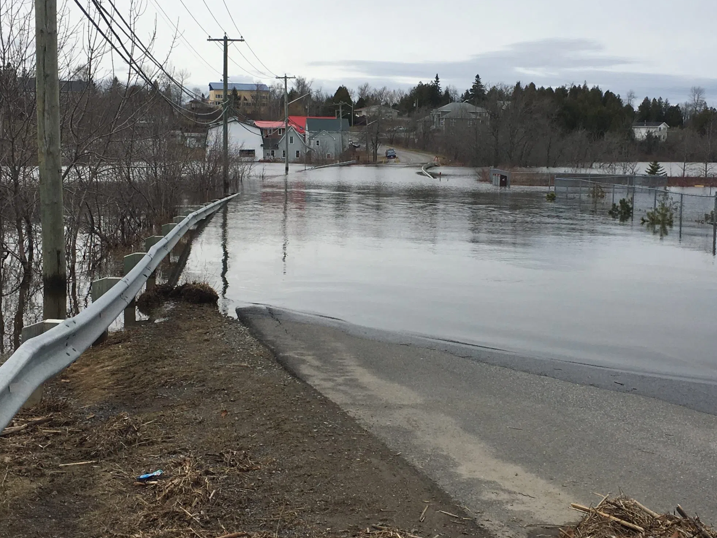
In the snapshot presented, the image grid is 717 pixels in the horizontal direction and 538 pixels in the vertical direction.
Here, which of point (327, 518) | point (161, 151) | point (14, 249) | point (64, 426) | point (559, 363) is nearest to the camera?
point (327, 518)

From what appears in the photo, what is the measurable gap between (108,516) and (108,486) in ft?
1.56

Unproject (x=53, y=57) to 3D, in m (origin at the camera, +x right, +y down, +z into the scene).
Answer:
(-3.41, -2.37, 9.26)

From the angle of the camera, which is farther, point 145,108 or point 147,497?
point 145,108

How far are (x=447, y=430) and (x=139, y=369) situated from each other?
313 cm

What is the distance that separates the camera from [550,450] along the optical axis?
19.6 feet

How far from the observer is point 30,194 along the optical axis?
1529 cm

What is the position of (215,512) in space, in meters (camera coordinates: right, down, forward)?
(-0.77, 1.32, 4.51)

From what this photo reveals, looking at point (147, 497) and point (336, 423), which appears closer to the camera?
point (147, 497)

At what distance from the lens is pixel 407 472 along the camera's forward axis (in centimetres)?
539

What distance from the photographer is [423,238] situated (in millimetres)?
21498

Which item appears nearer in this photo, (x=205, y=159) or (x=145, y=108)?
(x=145, y=108)

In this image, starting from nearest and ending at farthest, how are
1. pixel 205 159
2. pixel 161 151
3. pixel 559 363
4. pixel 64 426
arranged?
pixel 64 426 → pixel 559 363 → pixel 161 151 → pixel 205 159

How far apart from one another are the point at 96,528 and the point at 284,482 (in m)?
1.19

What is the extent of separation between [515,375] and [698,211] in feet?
99.6

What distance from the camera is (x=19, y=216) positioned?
14819mm

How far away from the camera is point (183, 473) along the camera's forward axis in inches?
196

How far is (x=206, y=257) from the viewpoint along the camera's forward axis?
1695cm

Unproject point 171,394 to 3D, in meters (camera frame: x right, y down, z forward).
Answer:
(-1.60, 1.08, 7.10)

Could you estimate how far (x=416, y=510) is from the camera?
4723 mm

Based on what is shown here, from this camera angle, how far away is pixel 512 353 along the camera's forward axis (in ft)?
30.7

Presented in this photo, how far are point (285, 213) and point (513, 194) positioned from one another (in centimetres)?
1881

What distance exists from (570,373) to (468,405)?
1827mm
